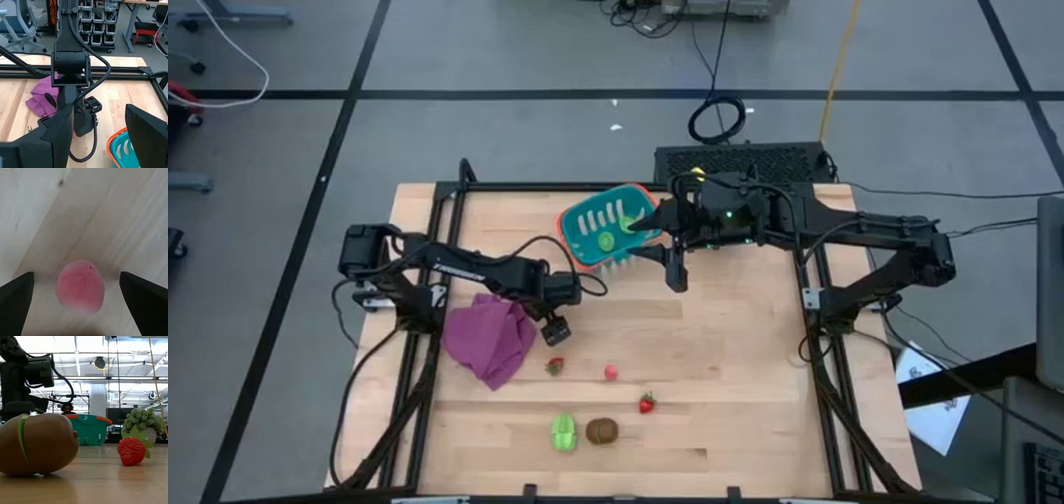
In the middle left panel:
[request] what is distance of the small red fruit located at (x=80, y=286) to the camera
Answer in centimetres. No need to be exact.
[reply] 9
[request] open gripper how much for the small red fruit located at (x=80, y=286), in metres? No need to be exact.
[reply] 0.03
